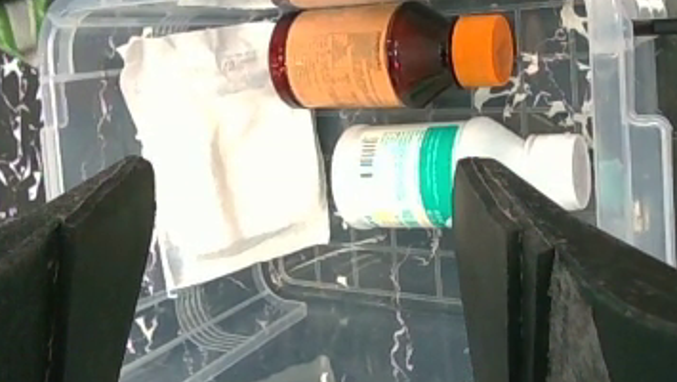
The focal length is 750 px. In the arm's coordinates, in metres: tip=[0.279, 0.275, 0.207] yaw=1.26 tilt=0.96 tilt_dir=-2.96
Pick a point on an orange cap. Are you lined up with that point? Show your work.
Orange cap: pixel (483, 44)
Going straight down, the gripper lands at: (567, 100)
Gap right in the picture ≈ -0.023 m
Gap up in the picture ≈ 0.023 m
Picture right, in the arm's axes = (cos(yaw), sin(yaw)) = (cos(1.26), sin(1.26)) = (0.306, 0.952)
Picture up, in the arm's axes = (-sin(yaw), cos(yaw)) = (-0.952, 0.306)
Move = gap right × picture right + gap up × picture up = -0.023 × (0.306, 0.952) + 0.023 × (-0.952, 0.306) = (-0.029, -0.015) m
Goal = tip + move = (0.279, 0.275) + (-0.029, -0.015) = (0.250, 0.260) m
Length of the move = √((-0.029)² + (-0.015)²) = 0.033 m
Lined up (within 0.02 m)? 0.033 ≥ 0.02, so no
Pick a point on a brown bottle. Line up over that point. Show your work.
Brown bottle: pixel (393, 54)
Going straight down, the gripper lands at: (567, 100)
Gap right in the picture ≈ -0.056 m
Gap up in the picture ≈ 0.019 m
Picture right, in the arm's axes = (cos(yaw), sin(yaw)) = (cos(1.26), sin(1.26)) = (0.306, 0.952)
Picture up, in the arm's axes = (-sin(yaw), cos(yaw)) = (-0.952, 0.306)
Move = gap right × picture right + gap up × picture up = -0.056 × (0.306, 0.952) + 0.019 × (-0.952, 0.306) = (-0.035, -0.047) m
Goal = tip + move = (0.279, 0.275) + (-0.035, -0.047) = (0.244, 0.228) m
Length of the move = √((-0.035)² + (-0.047)²) = 0.059 m
Lined up to begin with (within 0.02 m)? 0.059 ≥ 0.02, so no
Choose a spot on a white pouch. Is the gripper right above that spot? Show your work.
White pouch: pixel (241, 201)
Going straight down, the gripper lands at: (567, 100)
Gap right in the picture ≈ -0.127 m
Gap up in the picture ≈ -0.047 m
Picture right, in the arm's axes = (cos(yaw), sin(yaw)) = (cos(1.26), sin(1.26)) = (0.306, 0.952)
Picture up, in the arm's axes = (-sin(yaw), cos(yaw)) = (-0.952, 0.306)
Move = gap right × picture right + gap up × picture up = -0.127 × (0.306, 0.952) + (-0.047) × (-0.952, 0.306) = (0.006, -0.135) m
Goal = tip + move = (0.279, 0.275) + (0.006, -0.135) = (0.285, 0.140) m
Length of the move = √(0.006² + (-0.135)²) = 0.135 m
Lined up (within 0.02 m)? 0.135 ≥ 0.02, so no
